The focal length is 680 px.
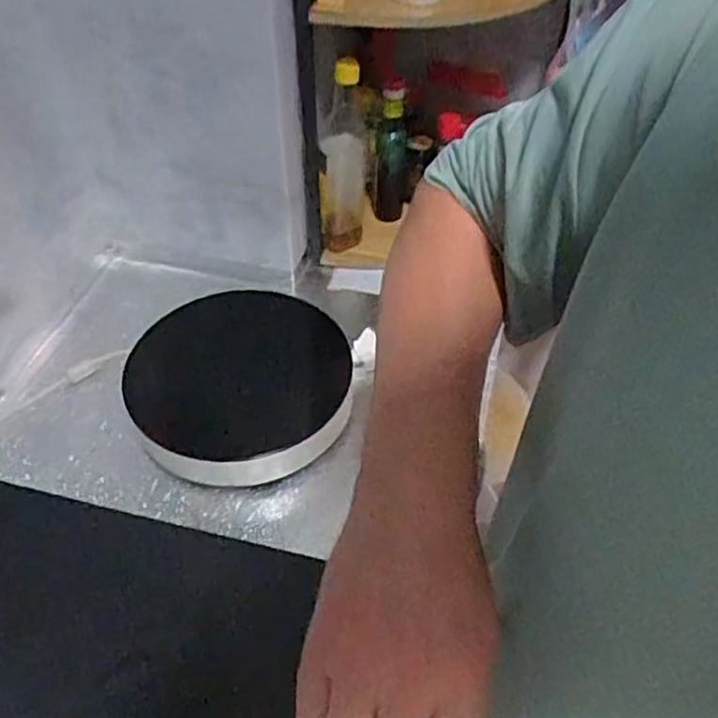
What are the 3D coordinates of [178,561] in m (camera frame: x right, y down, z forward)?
(-0.156, 0.174, 0.580)

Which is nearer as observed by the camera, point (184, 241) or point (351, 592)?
point (351, 592)

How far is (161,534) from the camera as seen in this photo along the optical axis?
601mm

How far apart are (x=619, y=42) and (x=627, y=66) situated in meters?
0.02

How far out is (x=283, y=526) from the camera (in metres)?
0.72

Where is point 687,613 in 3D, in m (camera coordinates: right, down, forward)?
(0.118, 0.091, 0.245)

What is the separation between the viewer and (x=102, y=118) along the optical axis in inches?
32.98

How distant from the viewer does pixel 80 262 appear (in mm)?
956

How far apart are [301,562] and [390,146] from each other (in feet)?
2.00

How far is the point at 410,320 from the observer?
15.10 inches

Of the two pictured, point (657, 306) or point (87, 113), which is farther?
point (87, 113)

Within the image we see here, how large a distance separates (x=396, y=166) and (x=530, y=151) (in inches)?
26.49

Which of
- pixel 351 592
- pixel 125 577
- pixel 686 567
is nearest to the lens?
pixel 686 567

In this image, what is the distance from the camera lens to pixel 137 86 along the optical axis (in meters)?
0.81

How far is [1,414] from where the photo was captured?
31.05 inches

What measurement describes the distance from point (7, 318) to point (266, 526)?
1.356 feet

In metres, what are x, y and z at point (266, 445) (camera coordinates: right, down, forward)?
(-0.105, 0.099, 0.771)

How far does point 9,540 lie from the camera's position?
583 millimetres

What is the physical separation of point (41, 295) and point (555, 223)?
2.495 ft

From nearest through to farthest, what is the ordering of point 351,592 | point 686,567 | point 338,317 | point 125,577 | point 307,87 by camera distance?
point 686,567, point 351,592, point 125,577, point 307,87, point 338,317

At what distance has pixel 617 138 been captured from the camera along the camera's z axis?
0.964 feet

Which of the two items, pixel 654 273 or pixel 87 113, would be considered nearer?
pixel 654 273

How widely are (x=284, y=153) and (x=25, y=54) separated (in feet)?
0.99
